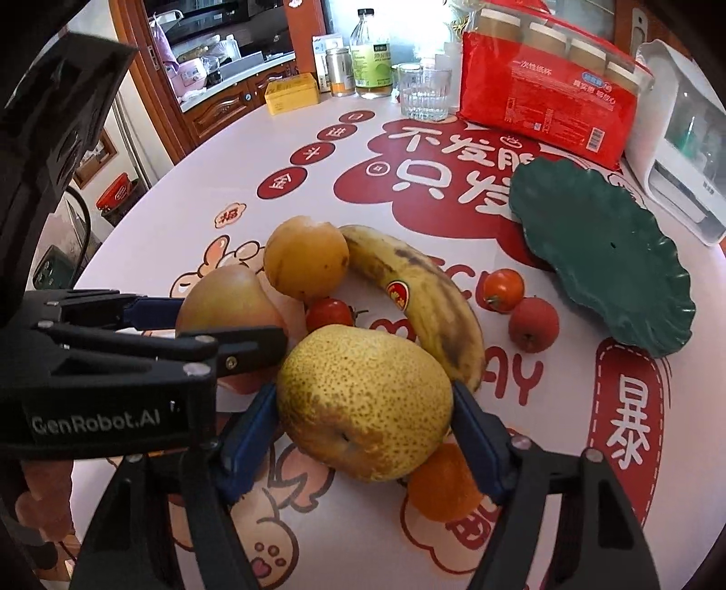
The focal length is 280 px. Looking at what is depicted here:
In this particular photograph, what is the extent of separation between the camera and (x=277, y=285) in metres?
0.157

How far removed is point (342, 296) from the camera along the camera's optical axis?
0.189m

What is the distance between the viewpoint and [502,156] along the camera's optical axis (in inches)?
10.72

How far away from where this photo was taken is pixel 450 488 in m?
0.097

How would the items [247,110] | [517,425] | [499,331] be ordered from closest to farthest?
[517,425]
[499,331]
[247,110]

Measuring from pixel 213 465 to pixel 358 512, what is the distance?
9.5cm

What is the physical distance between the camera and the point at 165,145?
79.8 cm

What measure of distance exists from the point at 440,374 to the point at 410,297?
6.0 cm

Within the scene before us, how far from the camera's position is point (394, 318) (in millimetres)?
177

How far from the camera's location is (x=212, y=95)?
87.3 centimetres

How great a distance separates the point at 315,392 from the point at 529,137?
0.443m

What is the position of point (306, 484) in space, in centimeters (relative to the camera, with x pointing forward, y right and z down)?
(13.0, -3.2, 9.5)

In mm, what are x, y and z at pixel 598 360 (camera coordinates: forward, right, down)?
(144, 168, 34)

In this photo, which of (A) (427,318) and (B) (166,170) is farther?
(B) (166,170)

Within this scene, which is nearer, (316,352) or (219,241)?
(316,352)

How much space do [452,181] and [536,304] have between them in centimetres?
16.6

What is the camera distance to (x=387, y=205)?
0.233 meters
